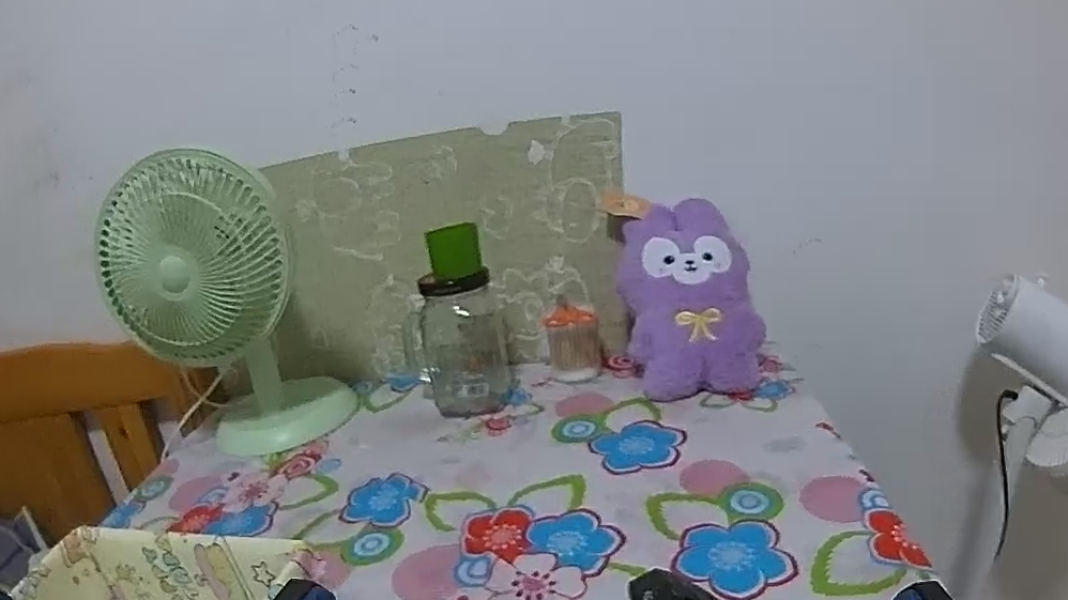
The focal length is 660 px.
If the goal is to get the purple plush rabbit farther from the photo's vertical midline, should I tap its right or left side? Left.
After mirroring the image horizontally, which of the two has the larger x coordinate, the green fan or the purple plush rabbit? The green fan.
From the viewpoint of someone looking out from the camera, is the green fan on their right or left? Left.
